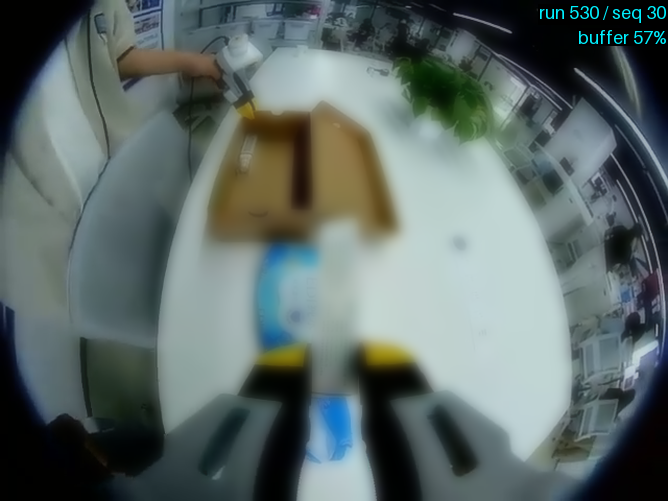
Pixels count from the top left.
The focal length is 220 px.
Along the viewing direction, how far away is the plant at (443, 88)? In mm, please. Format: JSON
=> {"result_mm": 454}
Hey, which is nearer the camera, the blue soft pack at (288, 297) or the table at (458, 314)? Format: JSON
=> {"result": "blue soft pack"}
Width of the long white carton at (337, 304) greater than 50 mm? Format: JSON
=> {"result": false}
